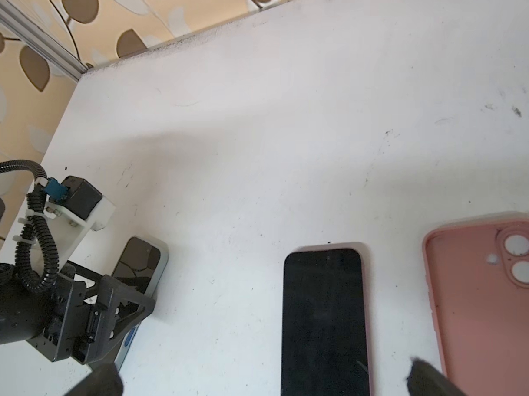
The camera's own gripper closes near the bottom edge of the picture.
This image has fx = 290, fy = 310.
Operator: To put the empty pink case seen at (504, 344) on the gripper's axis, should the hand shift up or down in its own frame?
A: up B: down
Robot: B
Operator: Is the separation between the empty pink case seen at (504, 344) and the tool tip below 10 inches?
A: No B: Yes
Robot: B
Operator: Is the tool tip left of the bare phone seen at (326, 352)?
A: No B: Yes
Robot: B
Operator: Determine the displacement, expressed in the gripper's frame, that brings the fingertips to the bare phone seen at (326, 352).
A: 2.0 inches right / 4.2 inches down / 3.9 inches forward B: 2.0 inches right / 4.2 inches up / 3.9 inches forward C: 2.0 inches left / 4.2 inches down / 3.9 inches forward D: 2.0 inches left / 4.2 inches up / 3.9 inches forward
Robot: A
